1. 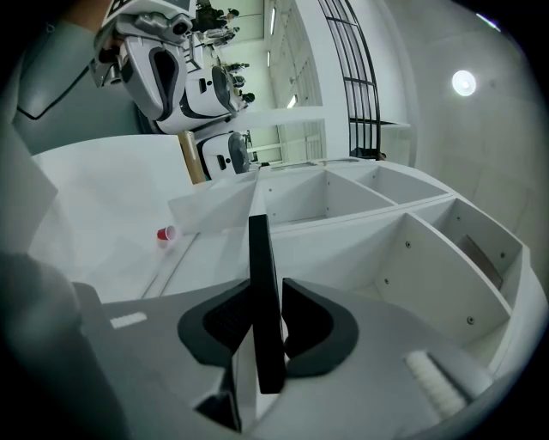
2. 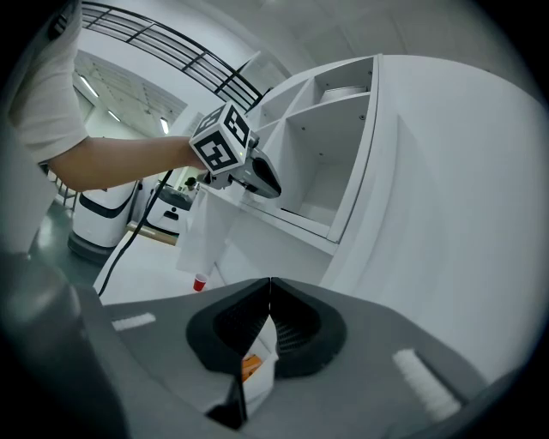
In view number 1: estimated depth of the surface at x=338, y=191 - 1.6 feet.
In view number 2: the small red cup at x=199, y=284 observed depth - 1.9 feet.
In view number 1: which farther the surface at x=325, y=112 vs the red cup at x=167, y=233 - The surface at x=325, y=112.
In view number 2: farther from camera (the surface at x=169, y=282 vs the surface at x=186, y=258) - The surface at x=186, y=258.
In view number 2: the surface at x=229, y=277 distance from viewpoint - 2.1 feet.
